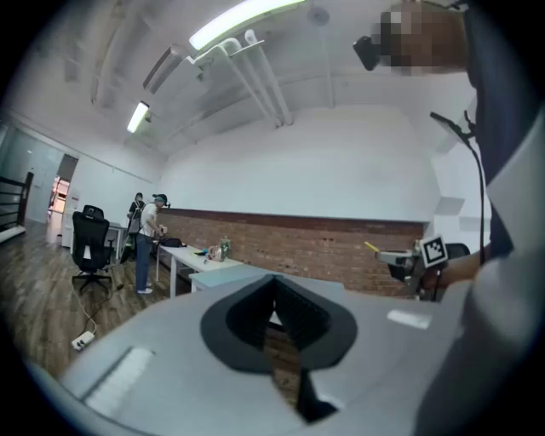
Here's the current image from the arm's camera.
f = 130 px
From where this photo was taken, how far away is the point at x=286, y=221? ~147.2cm
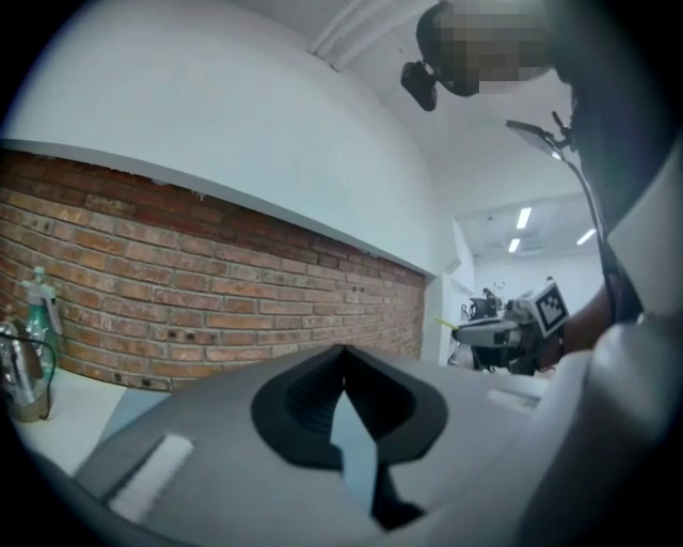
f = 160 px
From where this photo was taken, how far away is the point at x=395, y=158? ~108.2cm
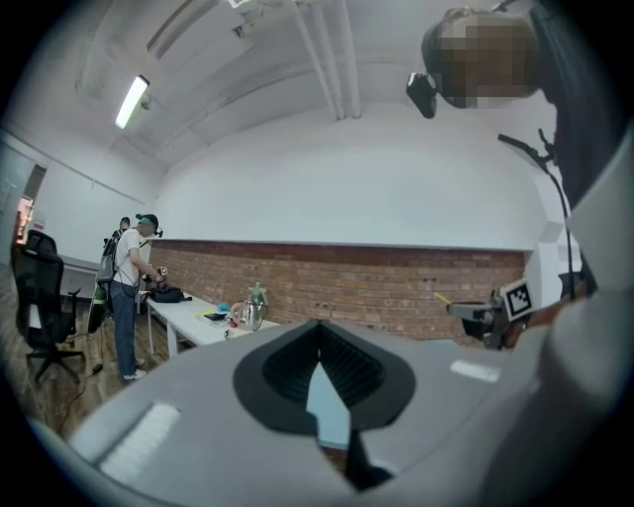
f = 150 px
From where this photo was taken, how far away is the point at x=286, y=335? ~8.3cm
